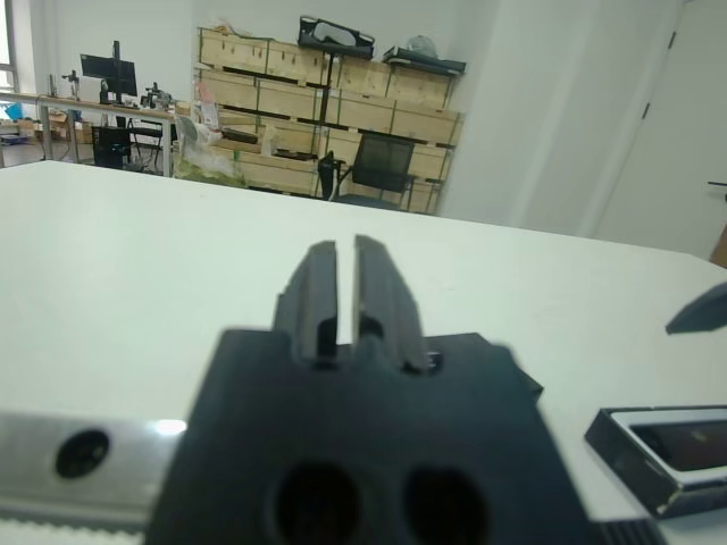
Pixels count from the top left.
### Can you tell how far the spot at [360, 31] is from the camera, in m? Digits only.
2.75

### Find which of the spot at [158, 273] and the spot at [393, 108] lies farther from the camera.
spot at [393, 108]

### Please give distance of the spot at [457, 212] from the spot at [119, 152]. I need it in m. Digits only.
3.13

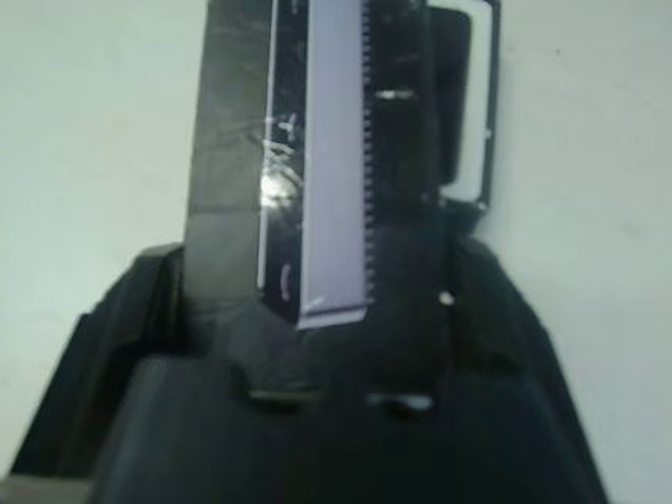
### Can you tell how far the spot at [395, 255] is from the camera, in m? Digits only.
0.09

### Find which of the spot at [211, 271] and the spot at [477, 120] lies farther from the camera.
spot at [477, 120]

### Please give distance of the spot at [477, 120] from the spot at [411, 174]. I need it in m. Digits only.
0.07

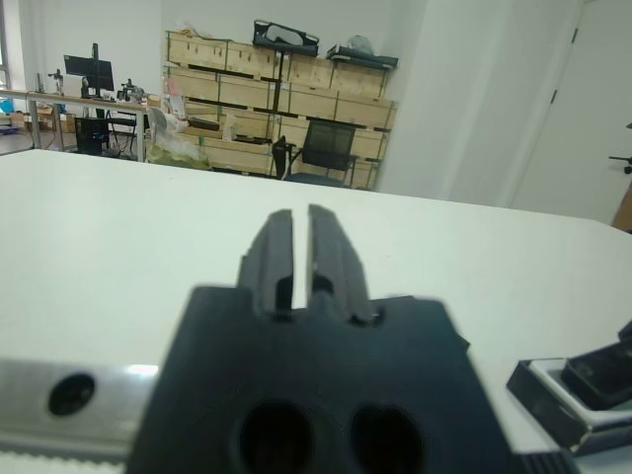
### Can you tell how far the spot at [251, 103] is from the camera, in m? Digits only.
2.88

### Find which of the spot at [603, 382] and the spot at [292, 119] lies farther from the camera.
spot at [292, 119]

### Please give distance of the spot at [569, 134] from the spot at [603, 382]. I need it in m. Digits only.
2.68

